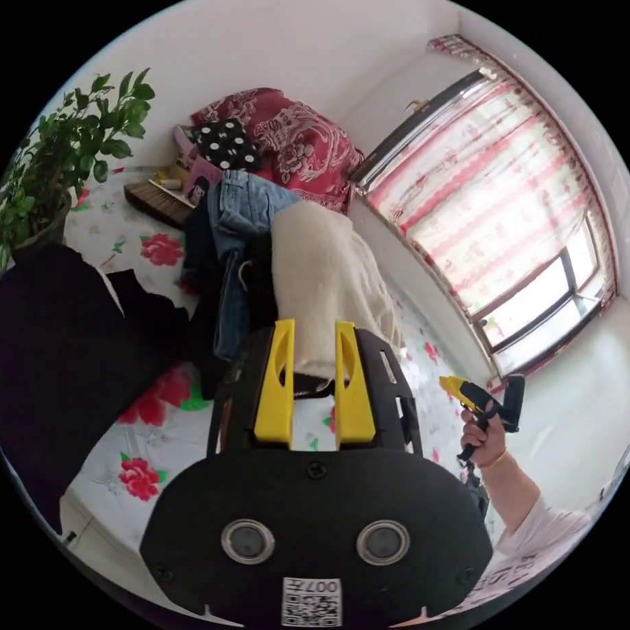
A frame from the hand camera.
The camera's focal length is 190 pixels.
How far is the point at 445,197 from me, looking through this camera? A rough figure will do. around 47 inches
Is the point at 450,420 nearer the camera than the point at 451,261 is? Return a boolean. true
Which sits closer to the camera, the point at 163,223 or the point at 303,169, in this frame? the point at 163,223
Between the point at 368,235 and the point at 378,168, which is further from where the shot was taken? the point at 368,235
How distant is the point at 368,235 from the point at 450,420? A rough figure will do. around 64 inches
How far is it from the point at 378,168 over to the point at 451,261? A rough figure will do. around 43 inches
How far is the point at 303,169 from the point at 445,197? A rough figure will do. around 50 inches
